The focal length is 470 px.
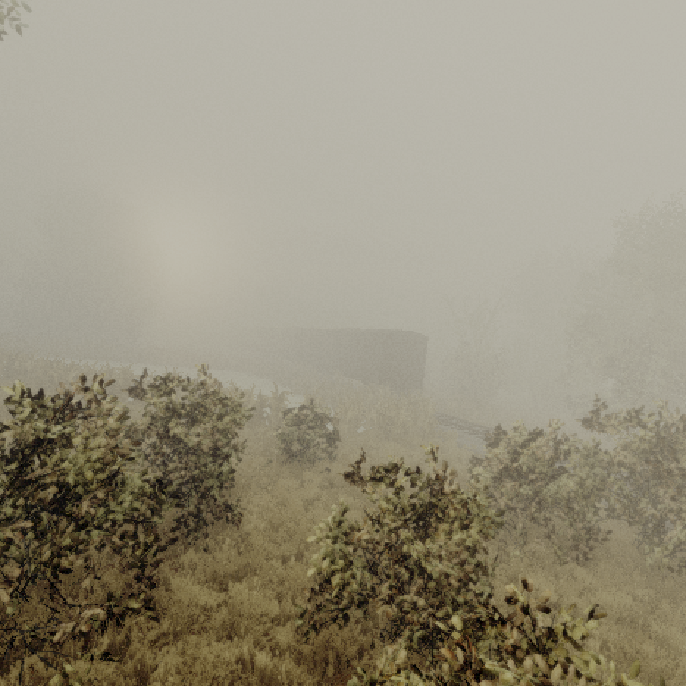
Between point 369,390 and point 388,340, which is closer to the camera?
point 369,390

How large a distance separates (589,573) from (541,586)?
5.57ft

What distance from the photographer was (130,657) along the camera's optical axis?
5.60 metres

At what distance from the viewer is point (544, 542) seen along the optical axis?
9.77m

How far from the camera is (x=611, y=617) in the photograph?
747cm

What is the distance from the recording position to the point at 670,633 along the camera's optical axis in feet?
21.4

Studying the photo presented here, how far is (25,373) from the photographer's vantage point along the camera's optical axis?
2498 cm

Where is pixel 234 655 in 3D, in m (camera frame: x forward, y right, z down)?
(5.58, -1.23, 3.58)

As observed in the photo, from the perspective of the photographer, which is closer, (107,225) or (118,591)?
(118,591)

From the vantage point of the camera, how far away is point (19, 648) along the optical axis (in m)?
5.52

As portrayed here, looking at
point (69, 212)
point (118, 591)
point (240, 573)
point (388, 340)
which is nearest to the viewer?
point (118, 591)

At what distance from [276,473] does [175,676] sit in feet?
24.2

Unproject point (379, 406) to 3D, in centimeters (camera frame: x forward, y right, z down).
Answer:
(2328, 187, 312)

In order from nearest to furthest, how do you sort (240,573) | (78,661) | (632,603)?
(78,661)
(240,573)
(632,603)

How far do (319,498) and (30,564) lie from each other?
22.0 ft

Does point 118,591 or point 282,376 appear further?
point 282,376

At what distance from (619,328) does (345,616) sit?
86.9 ft

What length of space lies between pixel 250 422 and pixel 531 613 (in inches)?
693

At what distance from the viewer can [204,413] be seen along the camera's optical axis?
372 inches

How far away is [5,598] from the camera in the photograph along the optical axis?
4833 millimetres

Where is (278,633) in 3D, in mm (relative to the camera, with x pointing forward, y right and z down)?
(6143, -801, 3684)
